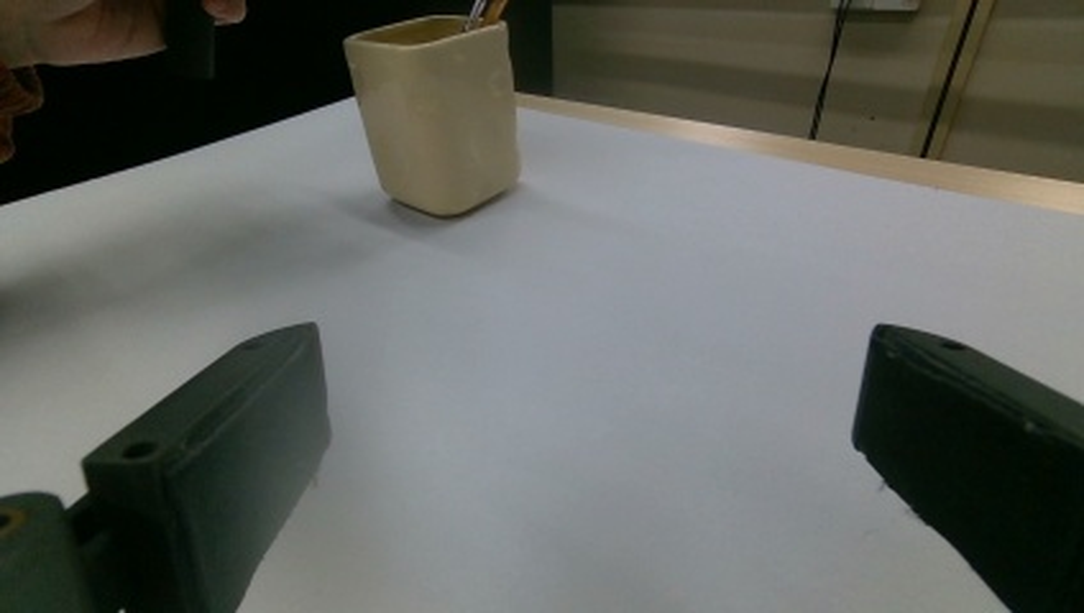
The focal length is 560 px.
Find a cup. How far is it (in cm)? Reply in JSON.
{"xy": [430, 70], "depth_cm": 31.1}
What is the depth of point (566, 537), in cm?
18.1
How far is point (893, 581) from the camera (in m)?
0.161
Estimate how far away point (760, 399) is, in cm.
22.1
